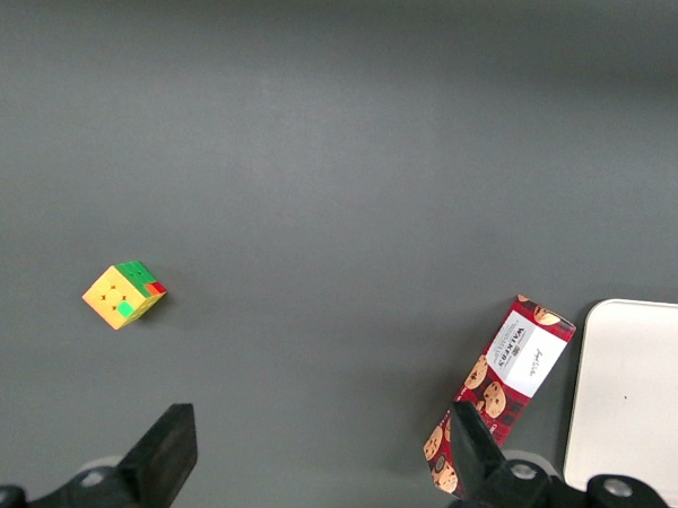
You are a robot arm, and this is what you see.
[request] Are the camera and the spot at (443,102) separated by more than 80cm?
a: Yes b: No
[reply] b: No
[request] Could you work out the distance between the spot at (398,84) and the spot at (237,460)?
a: 53.2cm b: 19.5cm c: 11.8cm d: 32.2cm
[reply] a: 53.2cm
[request] what depth is the spot at (652,131) at
a: 51.2cm b: 86.0cm c: 144.5cm d: 242.8cm
[reply] a: 51.2cm
